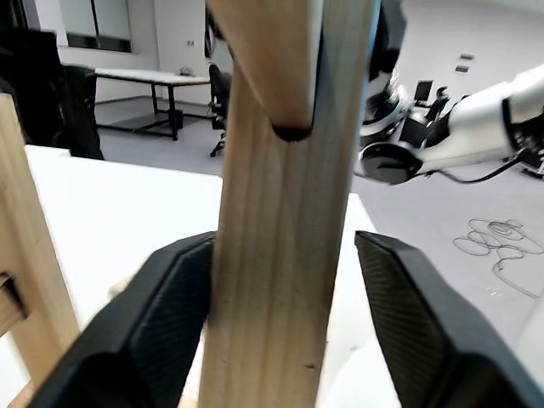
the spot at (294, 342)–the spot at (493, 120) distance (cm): 29.6
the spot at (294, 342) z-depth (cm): 8.4
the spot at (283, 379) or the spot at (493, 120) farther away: spot at (493, 120)
